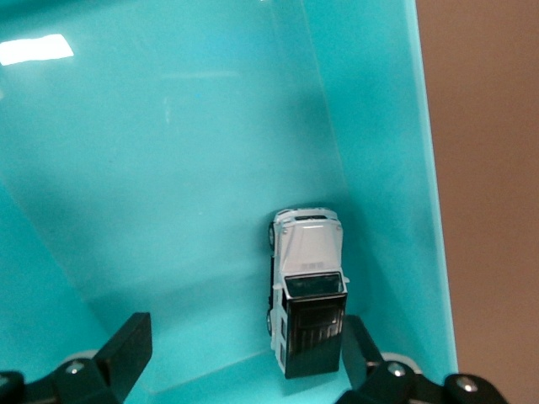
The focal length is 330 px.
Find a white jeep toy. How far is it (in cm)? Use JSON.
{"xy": [307, 292], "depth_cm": 22.4}
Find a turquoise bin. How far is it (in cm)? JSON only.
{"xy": [186, 119], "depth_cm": 21.7}
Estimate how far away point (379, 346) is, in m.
0.289
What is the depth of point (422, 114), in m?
0.140
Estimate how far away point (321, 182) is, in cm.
24.9
